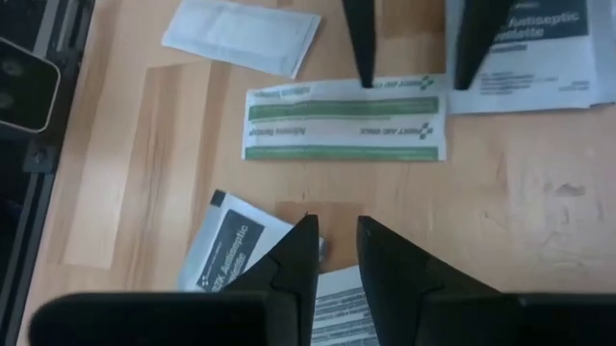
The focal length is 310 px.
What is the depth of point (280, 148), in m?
0.14
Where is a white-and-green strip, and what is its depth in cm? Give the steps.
Position in the image: (342, 119)
Endpoints: (244, 118), (445, 118)
Size in the image = 445 - 244 = 201 px
Real size: about 8.9 cm
Distance = focal length * real size / size in the image = 310 * 8.9 / 201 = 13.7 cm
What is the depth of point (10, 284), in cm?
17.4
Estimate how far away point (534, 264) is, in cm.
10.3
